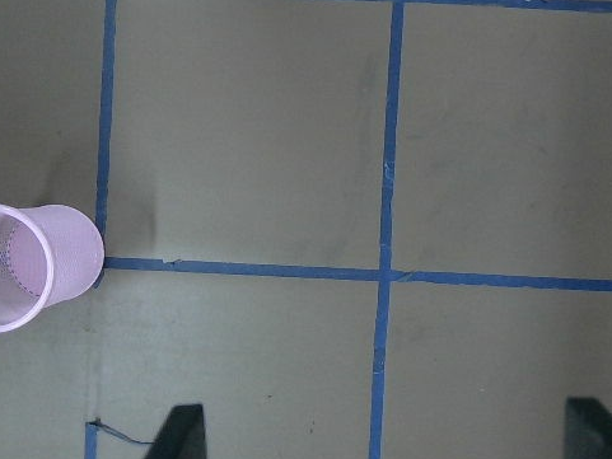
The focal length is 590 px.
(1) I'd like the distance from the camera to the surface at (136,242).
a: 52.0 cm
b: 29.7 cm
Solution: a
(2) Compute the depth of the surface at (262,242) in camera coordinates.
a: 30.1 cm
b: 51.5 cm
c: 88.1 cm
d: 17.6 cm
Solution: b
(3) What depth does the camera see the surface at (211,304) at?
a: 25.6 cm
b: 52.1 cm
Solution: b
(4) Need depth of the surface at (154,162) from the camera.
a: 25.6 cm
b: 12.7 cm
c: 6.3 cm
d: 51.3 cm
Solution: d
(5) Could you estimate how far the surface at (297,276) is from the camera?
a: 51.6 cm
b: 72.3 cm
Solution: a
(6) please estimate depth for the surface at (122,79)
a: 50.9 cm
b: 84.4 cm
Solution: a
